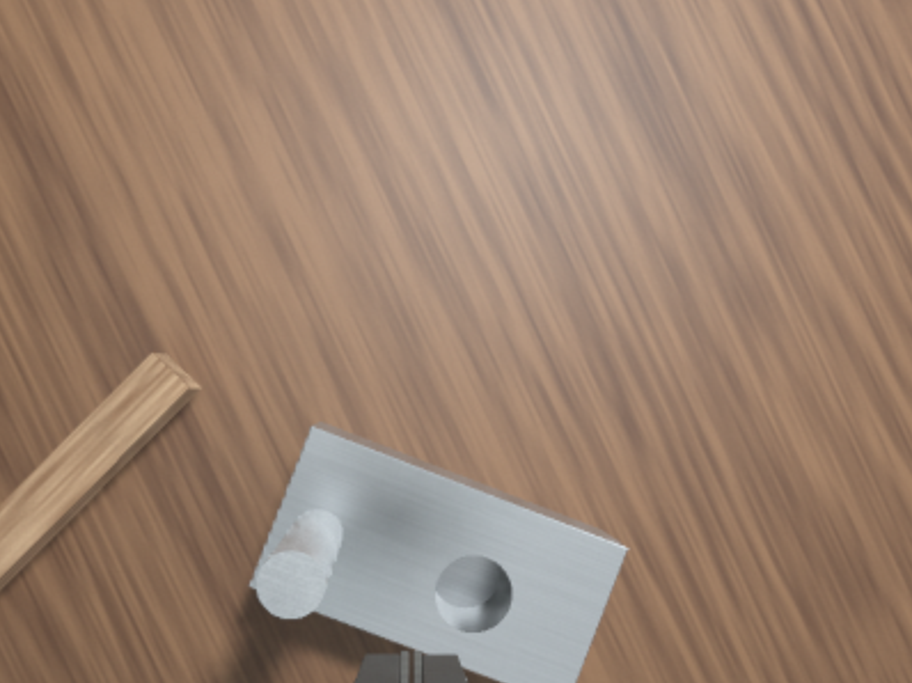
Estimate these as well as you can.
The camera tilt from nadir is 5 deg.
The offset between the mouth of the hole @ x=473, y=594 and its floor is 2.7 cm.
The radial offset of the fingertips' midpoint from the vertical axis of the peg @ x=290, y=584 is 2.5 cm.
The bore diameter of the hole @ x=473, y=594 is 2.1 cm.
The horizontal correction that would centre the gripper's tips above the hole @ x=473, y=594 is 2.1 cm.
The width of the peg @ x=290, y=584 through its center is 1.4 cm.
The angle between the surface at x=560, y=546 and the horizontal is 0 deg.
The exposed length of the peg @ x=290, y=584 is 6.1 cm.
